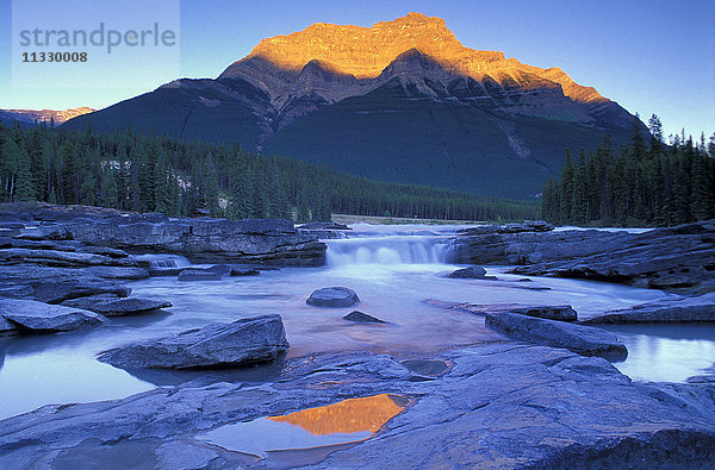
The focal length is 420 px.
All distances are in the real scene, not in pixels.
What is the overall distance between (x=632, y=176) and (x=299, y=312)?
61.1 m

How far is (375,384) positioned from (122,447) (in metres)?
3.15

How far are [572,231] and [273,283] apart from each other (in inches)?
758

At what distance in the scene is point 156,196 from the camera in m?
69.8

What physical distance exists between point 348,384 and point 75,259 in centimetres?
1623

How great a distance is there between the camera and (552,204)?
79.4 meters

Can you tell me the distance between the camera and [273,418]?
4.88m

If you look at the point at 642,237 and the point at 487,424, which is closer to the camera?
the point at 487,424

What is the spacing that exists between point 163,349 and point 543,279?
19.7 meters

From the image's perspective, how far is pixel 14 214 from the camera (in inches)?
1633

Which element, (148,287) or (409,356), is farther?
(148,287)

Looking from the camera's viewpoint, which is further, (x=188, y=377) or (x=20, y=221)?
(x=20, y=221)

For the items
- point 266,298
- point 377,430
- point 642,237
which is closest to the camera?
point 377,430

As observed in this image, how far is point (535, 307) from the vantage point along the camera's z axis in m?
11.1

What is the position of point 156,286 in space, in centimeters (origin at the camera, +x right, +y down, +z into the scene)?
(-889, 227, 1872)

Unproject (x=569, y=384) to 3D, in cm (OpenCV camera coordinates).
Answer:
(251, 178, 502)

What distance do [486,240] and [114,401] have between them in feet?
88.6

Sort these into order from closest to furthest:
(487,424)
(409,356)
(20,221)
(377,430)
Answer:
(487,424), (377,430), (409,356), (20,221)

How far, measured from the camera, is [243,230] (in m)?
26.0

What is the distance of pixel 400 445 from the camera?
3506 millimetres

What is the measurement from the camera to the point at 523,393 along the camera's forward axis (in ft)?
15.8

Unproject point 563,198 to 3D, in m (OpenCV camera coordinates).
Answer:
(35.71, -6.42, 73.44)

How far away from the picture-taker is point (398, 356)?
325 inches
